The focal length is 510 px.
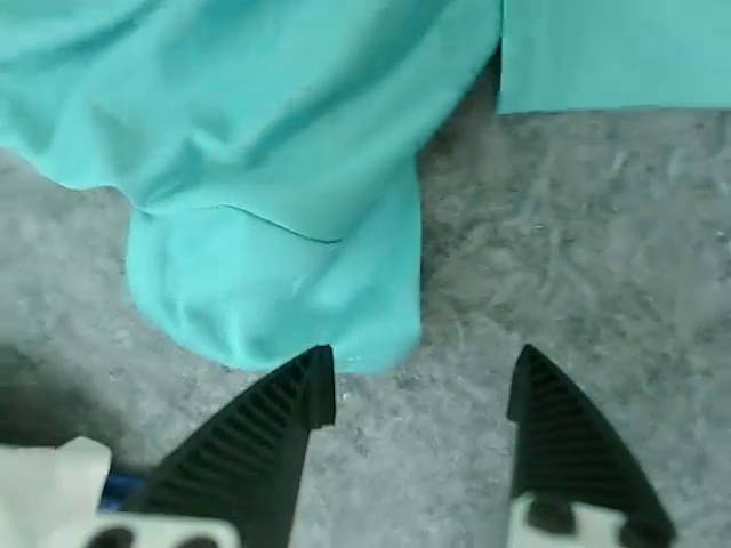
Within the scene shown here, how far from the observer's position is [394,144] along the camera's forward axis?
0.169 meters

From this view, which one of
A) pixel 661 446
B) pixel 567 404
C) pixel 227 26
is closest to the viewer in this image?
pixel 567 404

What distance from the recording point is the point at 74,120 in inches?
6.94

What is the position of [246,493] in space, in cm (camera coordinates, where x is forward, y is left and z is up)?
(8.6, 2.0, -3.6)

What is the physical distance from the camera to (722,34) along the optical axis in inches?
6.24

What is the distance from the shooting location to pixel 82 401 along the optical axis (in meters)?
0.200

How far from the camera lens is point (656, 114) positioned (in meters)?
0.164

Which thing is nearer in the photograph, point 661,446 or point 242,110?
point 242,110

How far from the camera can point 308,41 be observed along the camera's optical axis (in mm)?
164

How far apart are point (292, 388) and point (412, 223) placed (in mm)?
81

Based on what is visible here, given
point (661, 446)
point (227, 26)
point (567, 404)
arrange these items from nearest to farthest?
point (567, 404) < point (227, 26) < point (661, 446)

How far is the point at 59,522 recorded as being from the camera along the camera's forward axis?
0.172 metres

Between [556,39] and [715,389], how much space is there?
0.440ft

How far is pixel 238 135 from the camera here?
0.171 meters

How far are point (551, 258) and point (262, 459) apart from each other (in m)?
0.123

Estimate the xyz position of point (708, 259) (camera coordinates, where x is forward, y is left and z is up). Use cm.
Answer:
(17.4, -11.6, 0.5)

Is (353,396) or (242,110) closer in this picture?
(242,110)

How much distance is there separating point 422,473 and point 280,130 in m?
0.137

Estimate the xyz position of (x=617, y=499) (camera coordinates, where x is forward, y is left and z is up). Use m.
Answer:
(0.081, -0.040, -0.035)

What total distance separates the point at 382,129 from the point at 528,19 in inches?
2.19

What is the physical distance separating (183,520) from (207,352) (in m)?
0.112

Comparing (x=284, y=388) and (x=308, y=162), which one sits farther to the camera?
(x=308, y=162)

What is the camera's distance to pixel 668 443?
191 mm
